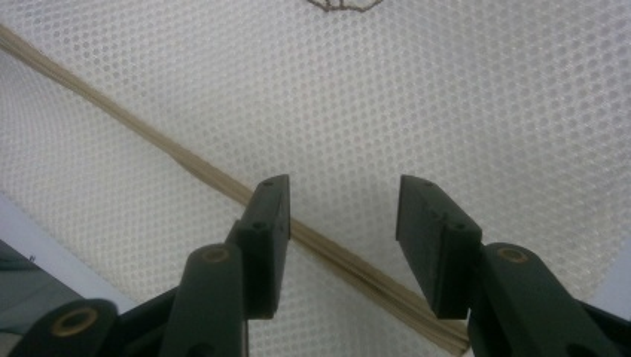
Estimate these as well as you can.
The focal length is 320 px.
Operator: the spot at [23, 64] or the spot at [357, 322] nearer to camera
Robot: the spot at [357, 322]
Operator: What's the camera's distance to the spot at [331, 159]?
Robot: 0.147 meters
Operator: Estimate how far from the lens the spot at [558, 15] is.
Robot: 0.127 meters
